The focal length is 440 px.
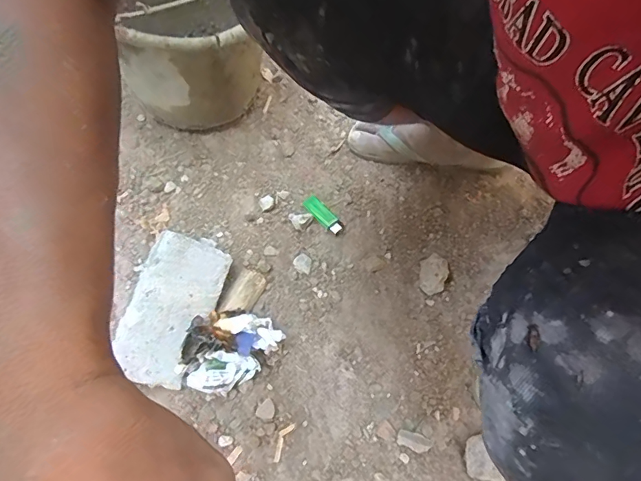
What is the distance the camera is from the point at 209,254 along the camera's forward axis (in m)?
0.63

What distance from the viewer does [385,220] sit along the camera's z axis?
69.7 cm

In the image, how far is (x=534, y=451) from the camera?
199 millimetres

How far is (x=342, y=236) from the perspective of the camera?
0.69 meters

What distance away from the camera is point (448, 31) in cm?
38.7

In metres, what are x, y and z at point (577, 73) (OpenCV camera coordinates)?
(0.151, -0.097, 0.256)

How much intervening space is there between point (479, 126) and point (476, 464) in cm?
41.4

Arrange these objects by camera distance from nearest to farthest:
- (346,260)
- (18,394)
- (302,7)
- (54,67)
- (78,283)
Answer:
(18,394) < (78,283) < (54,67) < (302,7) < (346,260)

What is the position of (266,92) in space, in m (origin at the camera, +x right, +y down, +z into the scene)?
(-0.097, -0.270, 0.829)

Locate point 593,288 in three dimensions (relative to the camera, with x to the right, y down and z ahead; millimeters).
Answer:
(136, 24, 211)

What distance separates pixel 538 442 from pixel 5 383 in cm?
21.8

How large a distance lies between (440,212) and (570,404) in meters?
0.54

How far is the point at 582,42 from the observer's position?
236 millimetres

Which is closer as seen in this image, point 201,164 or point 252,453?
point 252,453

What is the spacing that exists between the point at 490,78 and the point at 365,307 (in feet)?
1.11

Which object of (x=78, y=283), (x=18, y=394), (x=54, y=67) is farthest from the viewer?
(x=54, y=67)

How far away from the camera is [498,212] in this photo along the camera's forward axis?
27.55 inches

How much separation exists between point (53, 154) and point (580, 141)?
304 millimetres

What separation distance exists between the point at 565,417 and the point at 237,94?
2.264 ft

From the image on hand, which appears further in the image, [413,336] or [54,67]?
[413,336]

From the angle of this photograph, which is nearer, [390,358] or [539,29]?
[539,29]

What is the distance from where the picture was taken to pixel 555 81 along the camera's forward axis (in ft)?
0.90

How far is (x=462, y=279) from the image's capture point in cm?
63.9
